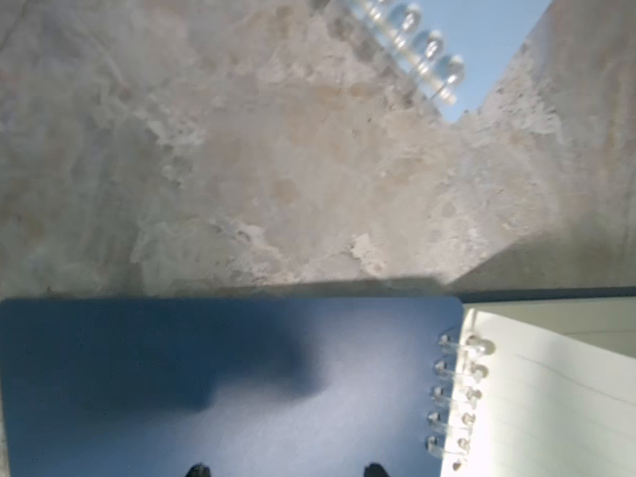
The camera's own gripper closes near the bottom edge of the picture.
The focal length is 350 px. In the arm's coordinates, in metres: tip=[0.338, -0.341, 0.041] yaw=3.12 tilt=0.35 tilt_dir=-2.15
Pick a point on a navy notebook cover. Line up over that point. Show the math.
Navy notebook cover: at (276, 391)
Going straight down, the gripper lands at: (270, 411)
Offset right in the picture ≈ 0.002 m
Offset up in the picture ≈ 0.007 m
Picture right, in the arm's axes = (cos(yaw), sin(yaw)) = (cos(3.12), sin(3.12)) = (-1.000, 0.022)
Picture up, in the arm's axes = (-sin(yaw), cos(yaw)) = (-0.022, -1.000)
Move = offset right × picture right + offset up × picture up = 0.002 × (-1.000, 0.022) + 0.007 × (-0.022, -1.000) = (-0.002, -0.007) m
New position = tip + move = (0.338, -0.341) + (-0.002, -0.007) = (0.336, -0.348) m
Distance to move = √((-0.002)² + (-0.007)²) = 0.007 m
Lined up before the move (within 0.02 m)? 0.007 < 0.02, so yes
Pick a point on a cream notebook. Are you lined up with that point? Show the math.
Cream notebook: at (600, 449)
Going straight down, the gripper lands at: (270, 411)
Offset right in the picture ≈ 0.112 m
Offset up in the picture ≈ -0.011 m
Picture right, in the arm's axes = (cos(yaw), sin(yaw)) = (cos(3.12), sin(3.12)) = (-1.000, 0.022)
Picture up, in the arm's axes = (-sin(yaw), cos(yaw)) = (-0.022, -1.000)
Move = offset right × picture right + offset up × picture up = 0.112 × (-1.000, 0.022) + (-0.011) × (-0.022, -1.000) = (-0.112, 0.013) m
New position = tip + move = (0.338, -0.341) + (-0.112, 0.013) = (0.226, -0.328) m
Distance to move = √((-0.112)² + 0.013²) = 0.113 m
Lined up (within 0.02 m)? 0.113 ≥ 0.02, so no
